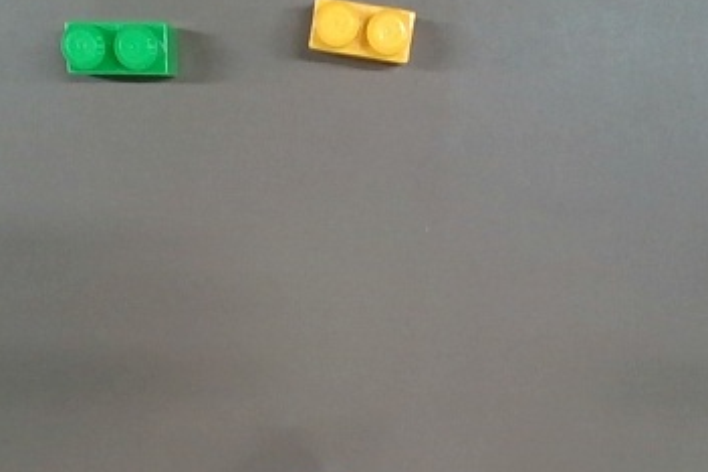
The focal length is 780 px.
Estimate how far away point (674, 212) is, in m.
0.55
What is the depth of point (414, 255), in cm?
55.2
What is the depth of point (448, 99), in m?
0.53
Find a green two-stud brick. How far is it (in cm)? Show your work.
Pixel: (107, 49)
Edge pixels: (63, 50), (176, 50)
Span in the image = 176 - 63 = 113 px
Actual span: about 6.7 cm
Depth = focal length * actual span / span in the image = 780 * 6.7 / 113 = 46.2 cm
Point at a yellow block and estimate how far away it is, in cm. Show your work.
Pixel: (354, 29)
Edge pixels: (313, 22), (413, 38)
Span in the image = sqrt((413 - 313)^2 + (38 - 22)^2) = 101 px
Actual span: about 6.1 cm
Depth = focal length * actual span / span in the image = 780 * 6.1 / 101 = 47.1 cm
